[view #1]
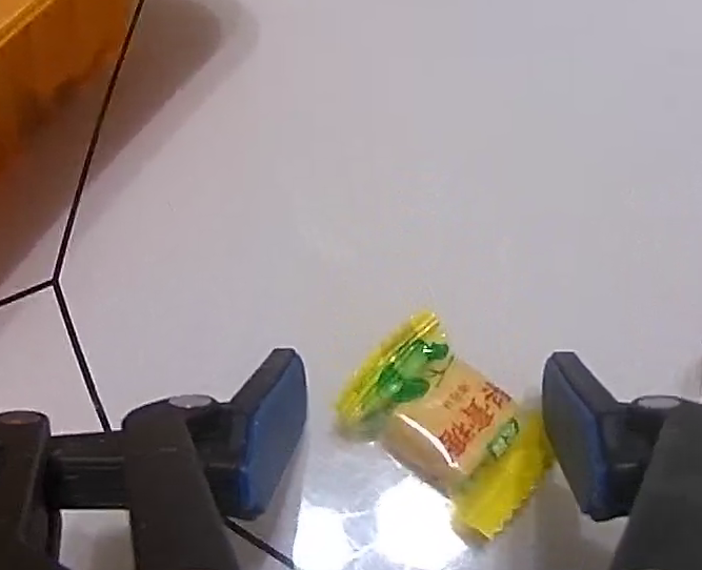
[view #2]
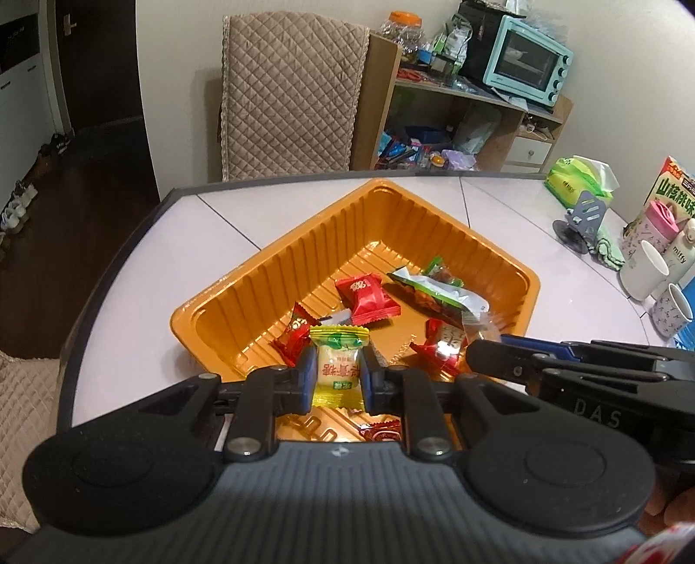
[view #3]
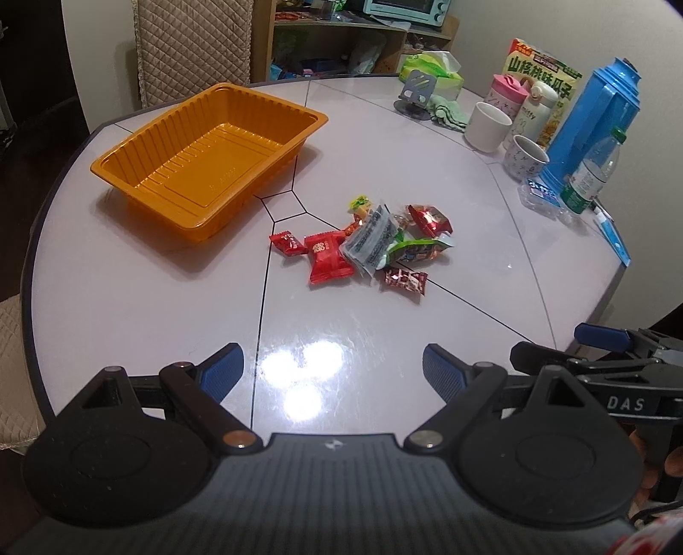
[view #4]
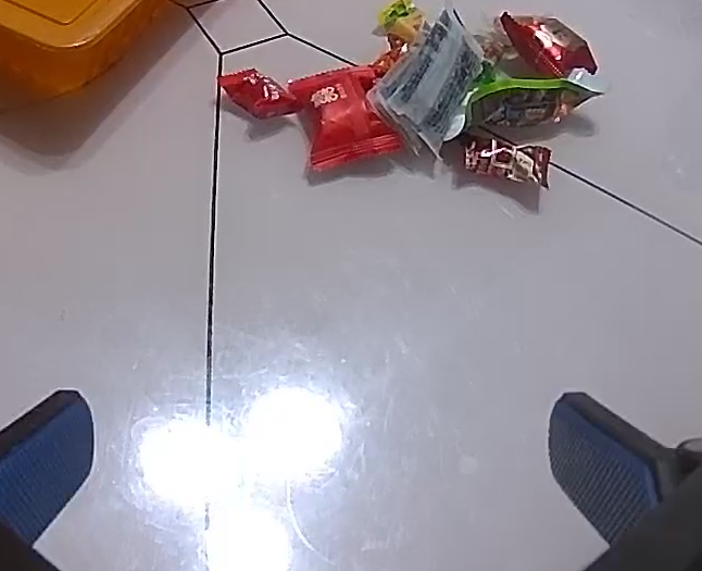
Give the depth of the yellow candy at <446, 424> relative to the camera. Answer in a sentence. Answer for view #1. The depth is 6.4 inches.
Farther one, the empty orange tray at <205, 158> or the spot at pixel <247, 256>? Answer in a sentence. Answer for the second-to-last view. That would be the empty orange tray at <205, 158>.
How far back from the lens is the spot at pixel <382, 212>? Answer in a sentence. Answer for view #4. The spot at pixel <382, 212> sits about 16.2 inches away.
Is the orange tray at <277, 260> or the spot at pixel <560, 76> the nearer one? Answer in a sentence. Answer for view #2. The orange tray at <277, 260> is nearer.
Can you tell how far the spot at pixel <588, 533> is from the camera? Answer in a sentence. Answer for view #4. The depth is 13.5 inches.
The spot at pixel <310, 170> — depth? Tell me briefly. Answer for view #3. Looks like 17.8 inches.
